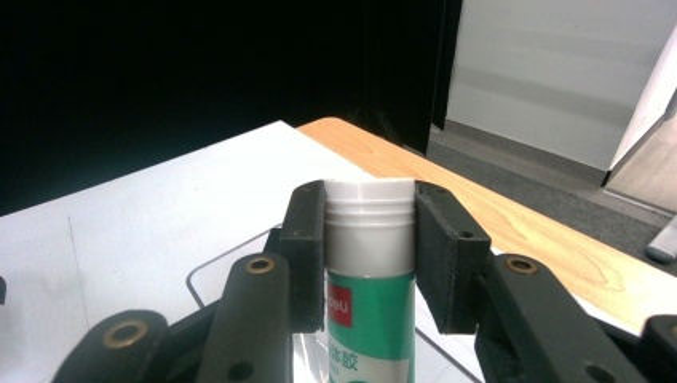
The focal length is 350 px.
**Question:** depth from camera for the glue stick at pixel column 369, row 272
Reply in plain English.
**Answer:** Measured from the camera, the glue stick at pixel column 369, row 272 is 0.089 m away.

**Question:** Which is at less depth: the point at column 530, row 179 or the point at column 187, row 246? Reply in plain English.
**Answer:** Between the point at column 530, row 179 and the point at column 187, row 246, the lens is nearest to the point at column 187, row 246.

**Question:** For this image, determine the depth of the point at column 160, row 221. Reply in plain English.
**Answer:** Along the camera's viewing axis, the point at column 160, row 221 is 0.360 m out.

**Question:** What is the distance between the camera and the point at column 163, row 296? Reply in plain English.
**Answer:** Judging by eye, the point at column 163, row 296 is 0.282 m from the camera.

